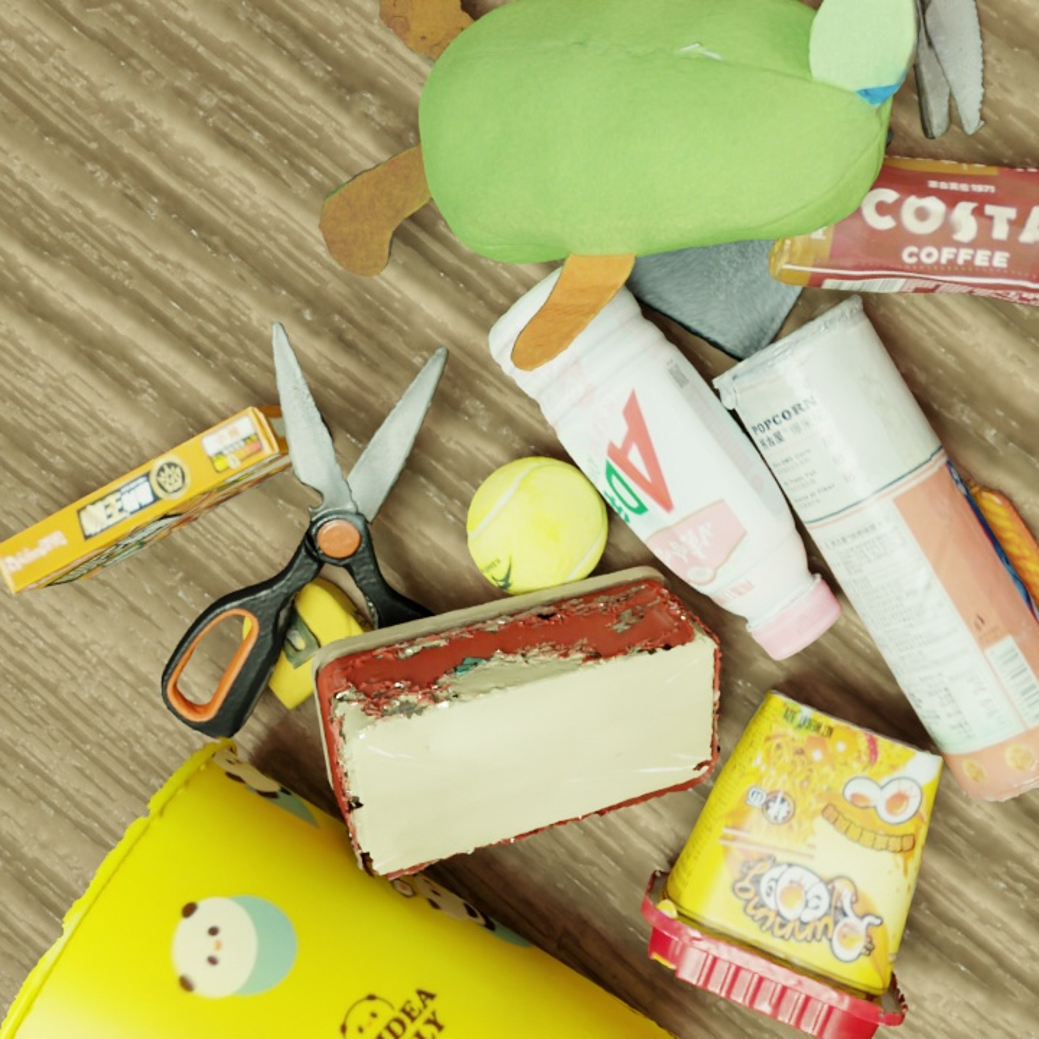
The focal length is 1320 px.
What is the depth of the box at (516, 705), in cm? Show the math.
Edge pixels: (327, 772), (720, 653)
Physical size: about 17.6 cm
Apparent size = sqrt((720 - 327)^2 + (772 - 653)^2) = 411 px
Depth = focal length * physical size / apparent size = 1320 * 17.6 / 411 = 56.5 cm
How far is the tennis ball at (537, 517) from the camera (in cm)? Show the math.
Edge pixels: (465, 525), (609, 525)
Physical size: about 6.6 cm
Apparent size = 609 - 465 = 144 px
Depth = focal length * physical size / apparent size = 1320 * 6.6 / 144 = 60.5 cm
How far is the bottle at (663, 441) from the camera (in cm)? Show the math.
Edge pixels: (529, 289), (819, 638)
Physical size: about 20.4 cm
Apparent size = sqrt((819 - 529)^2 + (638 - 289)^2) = 454 px
Depth = focal length * physical size / apparent size = 1320 * 20.4 / 454 = 59.3 cm
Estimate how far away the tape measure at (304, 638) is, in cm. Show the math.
Edge pixels: (346, 594), (268, 687)
Physical size: about 6.1 cm
Apparent size = sqrt((346 - 268)^2 + (687 - 594)^2) = 121 px
Depth = focal length * physical size / apparent size = 1320 * 6.1 / 121 = 66.5 cm
